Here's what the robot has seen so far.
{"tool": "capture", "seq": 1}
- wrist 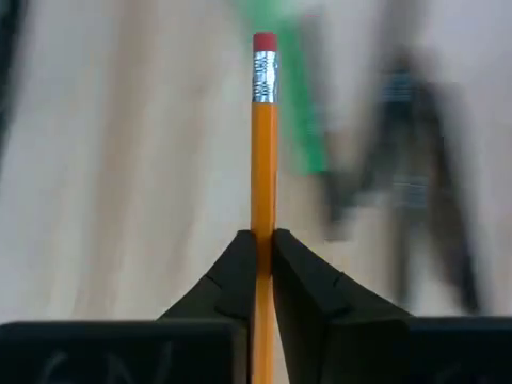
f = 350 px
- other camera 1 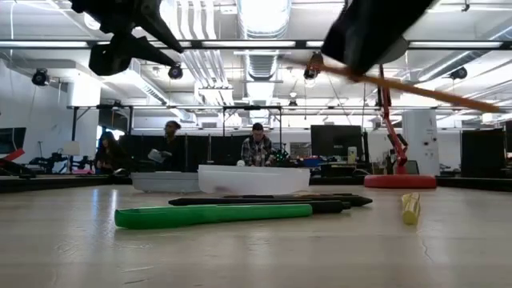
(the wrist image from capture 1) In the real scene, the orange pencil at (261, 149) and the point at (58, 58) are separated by 207 mm, point to point.
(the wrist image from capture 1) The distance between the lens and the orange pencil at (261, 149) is 98 mm.
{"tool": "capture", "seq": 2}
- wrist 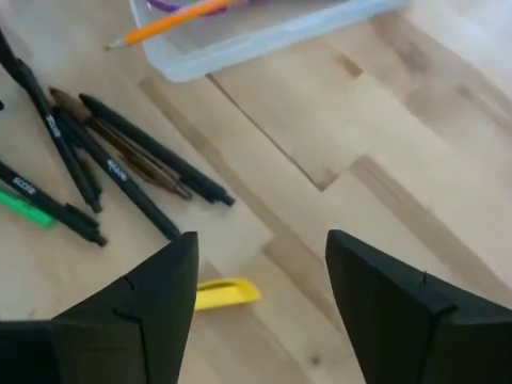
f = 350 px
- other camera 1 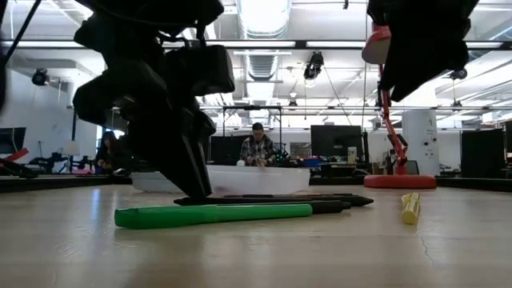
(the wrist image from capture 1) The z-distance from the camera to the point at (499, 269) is 206 mm.
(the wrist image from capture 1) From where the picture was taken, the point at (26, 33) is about 233 mm away.
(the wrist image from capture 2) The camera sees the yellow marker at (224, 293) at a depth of 224 mm.
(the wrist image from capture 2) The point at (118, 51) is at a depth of 269 mm.
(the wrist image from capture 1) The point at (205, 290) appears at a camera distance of 67 mm.
